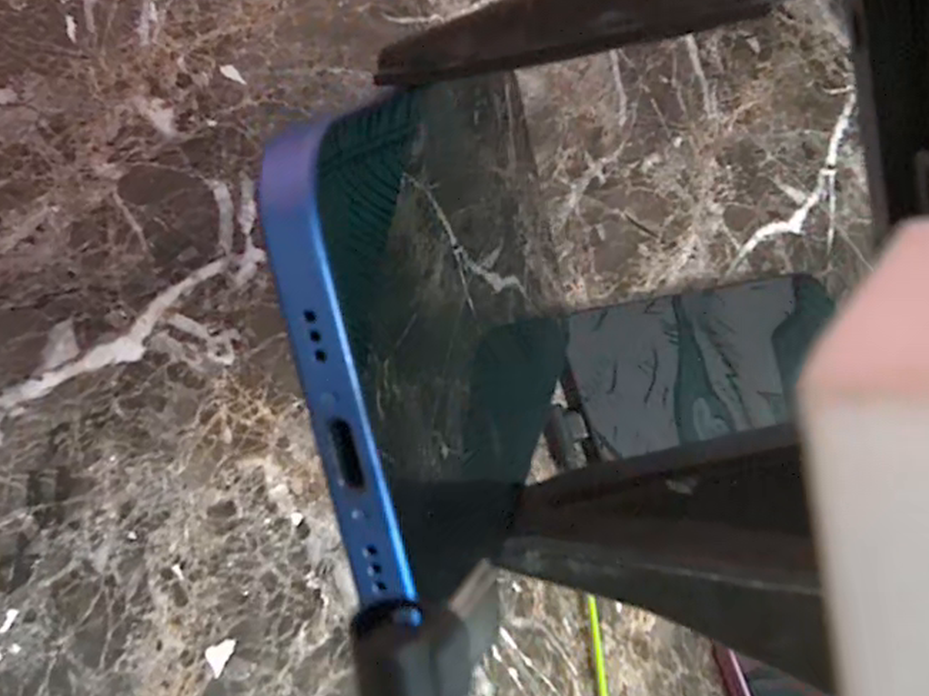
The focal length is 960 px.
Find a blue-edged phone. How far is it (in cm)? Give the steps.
Pixel: (397, 190)
Edge pixels: (378, 98), (470, 570)
Apparent size = √((470 - 378)² + (570 - 98)²) = 481 px
True size ≈ 6.3 cm
Depth = focal length × true size / apparent size = 960 × 6.3 / 481 = 12.6 cm
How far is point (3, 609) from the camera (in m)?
0.219
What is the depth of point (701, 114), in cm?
42.2
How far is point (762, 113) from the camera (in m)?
0.446
